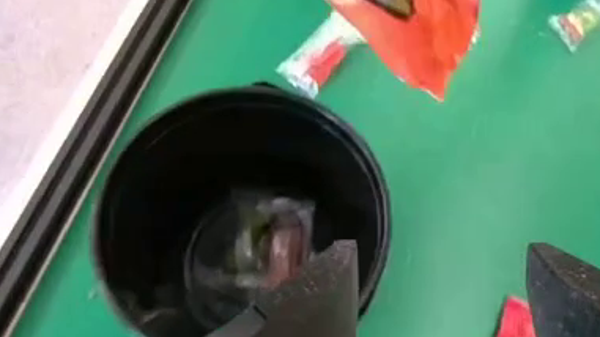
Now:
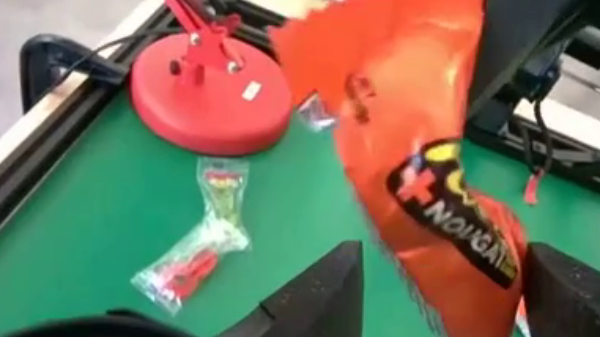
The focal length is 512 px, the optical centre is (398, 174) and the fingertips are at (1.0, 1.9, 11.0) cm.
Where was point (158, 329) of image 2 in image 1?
[296, 100]
